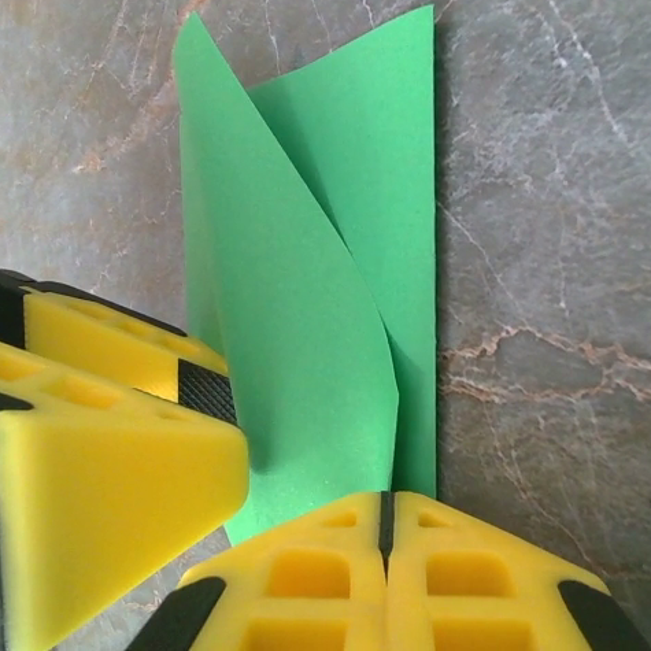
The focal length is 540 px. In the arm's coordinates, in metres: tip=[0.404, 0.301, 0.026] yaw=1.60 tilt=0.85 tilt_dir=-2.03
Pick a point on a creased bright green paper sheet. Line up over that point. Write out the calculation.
Creased bright green paper sheet: pixel (326, 151)
Going straight down, the gripper lands at: (417, 508)
Error right in the picture: about -0.020 m
Error up in the picture: about 0.067 m
Picture right, in the arm's axes = (cos(yaw), sin(yaw)) = (cos(1.60), sin(1.60)) = (-0.029, 1.000)
Picture up, in the arm's axes = (-sin(yaw), cos(yaw)) = (-1.000, -0.029)
Move = error right * picture right + error up * picture up = -0.020 * (-0.029, 1.000) + 0.067 * (-1.000, -0.029) = (-0.066, -0.022) m
New position = tip + move = (0.404, 0.301) + (-0.066, -0.022) = (0.338, 0.279) m
Distance to move = sqrt((-0.066)^2 + (-0.022)^2) = 0.070 m
Lined up to begin with (within 0.02 m)? 0.070 >= 0.02, so no
